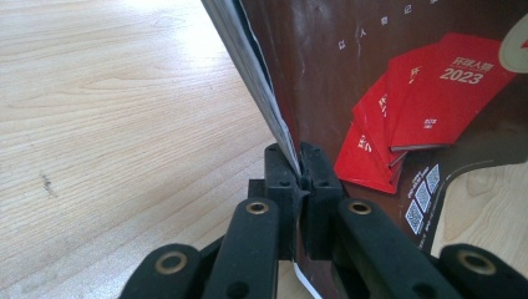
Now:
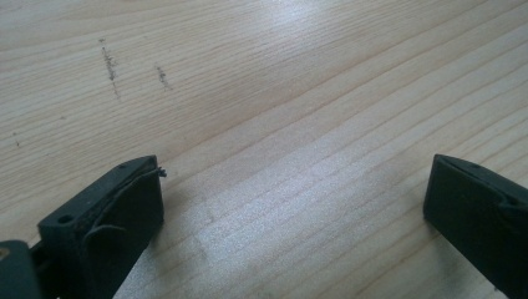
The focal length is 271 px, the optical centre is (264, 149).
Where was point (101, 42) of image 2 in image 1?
out of view
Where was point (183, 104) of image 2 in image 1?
[67, 209]
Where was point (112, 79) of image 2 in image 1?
out of view
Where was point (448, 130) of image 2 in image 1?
hidden
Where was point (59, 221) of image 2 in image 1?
on the gripper
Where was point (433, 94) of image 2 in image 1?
hidden
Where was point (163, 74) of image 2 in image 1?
[49, 182]
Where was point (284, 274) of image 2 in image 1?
out of view
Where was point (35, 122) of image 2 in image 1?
out of view
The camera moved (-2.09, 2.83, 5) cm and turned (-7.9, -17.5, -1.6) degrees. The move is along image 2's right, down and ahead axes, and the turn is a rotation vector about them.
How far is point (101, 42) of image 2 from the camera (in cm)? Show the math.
In image 1: out of view, so can't triangulate
Depth by eye ≈ 13.6 cm
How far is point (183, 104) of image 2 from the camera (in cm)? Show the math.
In image 1: (67, 209)
Lens distortion: small
Corrected for the turn = (67, 209) rotated by (7.9, 17.5, 1.6) degrees = (175, 161)
Shift in y = 161 − 104 = 57 px
Pixels from centre = 161 − 149 = 12 px
Depth = (focal length × move down − pixels from centre × move ahead) / shift = (271 × 2.83 − 12 × 5) / 57 = (766.93 − 60) / 57 = 706.93 / 57 = 12.4 cm
